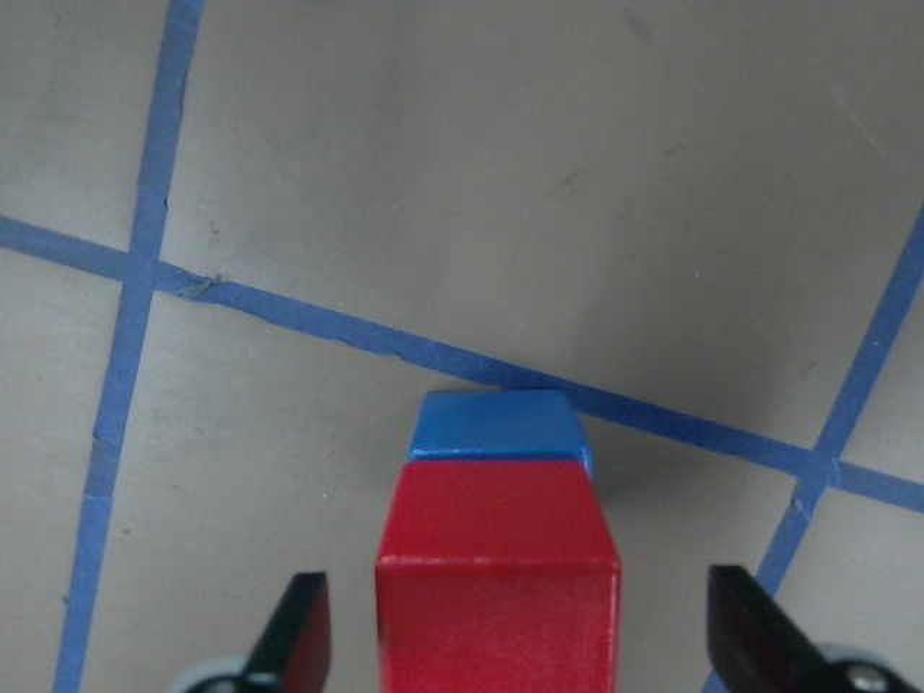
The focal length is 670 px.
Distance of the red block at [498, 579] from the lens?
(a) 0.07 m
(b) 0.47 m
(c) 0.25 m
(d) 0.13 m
(d)
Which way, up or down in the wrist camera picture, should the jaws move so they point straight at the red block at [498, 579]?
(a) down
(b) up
(b)
